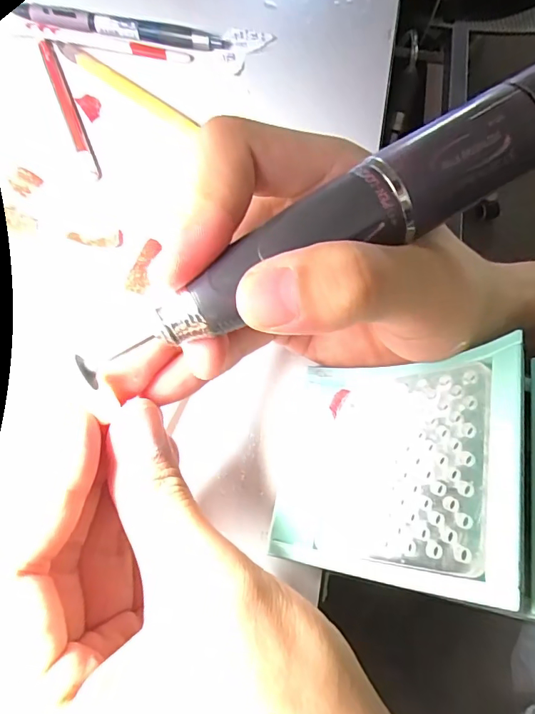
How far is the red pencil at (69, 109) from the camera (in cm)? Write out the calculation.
Edges: (42, 39), (95, 178)
Real size across the line of sight ≈ 8.7 cm
Apparent size = √((95 - 42)² + (178 - 39)²) = 149 px
Focal length ≈ 470 px
Depth = focal length · real size / apparent size = 470 · 8.7 / 149 = 27.4 cm
